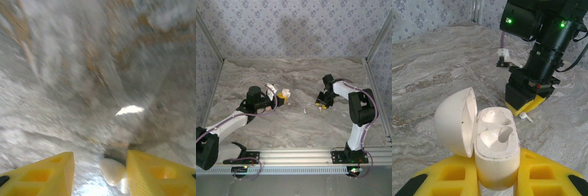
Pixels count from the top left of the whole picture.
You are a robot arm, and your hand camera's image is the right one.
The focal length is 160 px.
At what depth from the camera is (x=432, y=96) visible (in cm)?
36.7

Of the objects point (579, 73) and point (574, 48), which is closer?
point (579, 73)

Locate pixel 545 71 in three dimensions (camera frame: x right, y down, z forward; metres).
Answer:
(0.101, -0.048, 0.286)

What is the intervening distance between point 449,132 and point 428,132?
0.865ft

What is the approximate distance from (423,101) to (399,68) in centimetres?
13.8

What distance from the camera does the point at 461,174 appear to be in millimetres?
70

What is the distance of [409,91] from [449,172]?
344mm

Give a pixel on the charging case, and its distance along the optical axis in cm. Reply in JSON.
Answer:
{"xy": [496, 151], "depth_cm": 6.8}

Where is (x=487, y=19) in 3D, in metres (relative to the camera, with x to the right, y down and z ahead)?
(-0.013, -0.390, 0.789)

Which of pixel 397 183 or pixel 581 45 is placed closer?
pixel 397 183

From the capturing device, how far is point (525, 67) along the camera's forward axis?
310mm

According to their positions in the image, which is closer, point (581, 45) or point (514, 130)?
point (514, 130)

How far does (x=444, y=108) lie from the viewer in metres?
0.068

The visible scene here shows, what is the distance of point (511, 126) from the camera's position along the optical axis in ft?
0.268

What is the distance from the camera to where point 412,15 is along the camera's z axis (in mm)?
536

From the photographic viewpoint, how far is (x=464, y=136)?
2.49 inches

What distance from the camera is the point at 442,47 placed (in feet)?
1.737

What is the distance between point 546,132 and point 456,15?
24.71 inches
